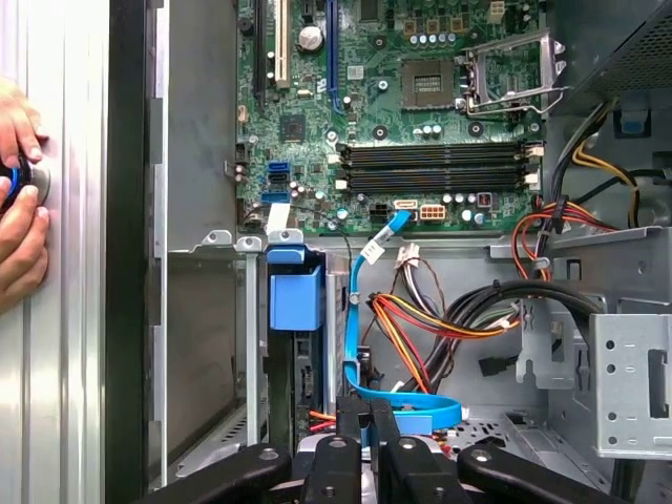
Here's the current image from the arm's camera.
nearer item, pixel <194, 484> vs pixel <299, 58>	pixel <194, 484>
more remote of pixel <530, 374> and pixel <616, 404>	pixel <530, 374>
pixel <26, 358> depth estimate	38.7 cm
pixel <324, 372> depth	20.6 cm
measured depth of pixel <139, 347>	18.9 cm
